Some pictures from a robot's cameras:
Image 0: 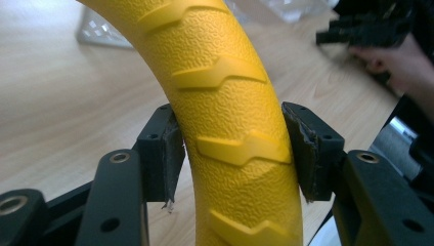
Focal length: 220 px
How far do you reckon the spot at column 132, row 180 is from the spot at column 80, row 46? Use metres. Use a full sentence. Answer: The straight-line distance between the spot at column 132, row 180 and the spot at column 80, row 46 is 0.241 m.
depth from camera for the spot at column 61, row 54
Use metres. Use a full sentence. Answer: The camera sees the spot at column 61, row 54 at a depth of 0.229 m.
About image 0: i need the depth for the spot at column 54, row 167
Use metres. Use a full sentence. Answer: The spot at column 54, row 167 appears at a camera distance of 0.176 m.
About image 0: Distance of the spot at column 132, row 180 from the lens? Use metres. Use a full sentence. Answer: The depth at the spot at column 132, row 180 is 0.062 m.
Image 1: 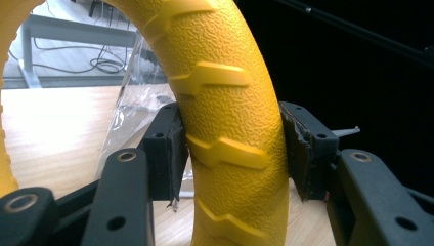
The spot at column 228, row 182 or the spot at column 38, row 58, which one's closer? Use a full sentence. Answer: Of the spot at column 228, row 182 and the spot at column 38, row 58, the one nearer the lens is the spot at column 228, row 182.
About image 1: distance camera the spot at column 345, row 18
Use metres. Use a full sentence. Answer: The z-distance from the camera to the spot at column 345, row 18 is 1.116 m.
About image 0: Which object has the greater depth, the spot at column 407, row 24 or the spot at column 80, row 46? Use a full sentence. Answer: Of the spot at column 407, row 24 and the spot at column 80, row 46, the one sitting further away is the spot at column 407, row 24.
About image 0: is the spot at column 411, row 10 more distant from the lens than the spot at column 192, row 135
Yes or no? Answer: Yes.
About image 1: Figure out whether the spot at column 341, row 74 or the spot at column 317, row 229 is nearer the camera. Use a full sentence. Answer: Of the spot at column 317, row 229 and the spot at column 341, row 74, the one in front from the camera's view is the spot at column 317, row 229.
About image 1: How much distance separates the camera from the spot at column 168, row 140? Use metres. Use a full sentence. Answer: The distance from the camera to the spot at column 168, row 140 is 0.078 m.
